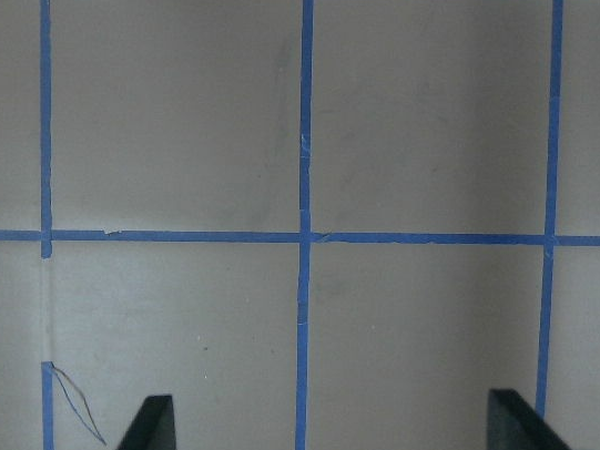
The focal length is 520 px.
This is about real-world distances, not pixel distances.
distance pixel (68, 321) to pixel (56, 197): 12.0 cm
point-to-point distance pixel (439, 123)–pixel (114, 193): 31.6 cm
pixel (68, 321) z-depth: 49.5 cm
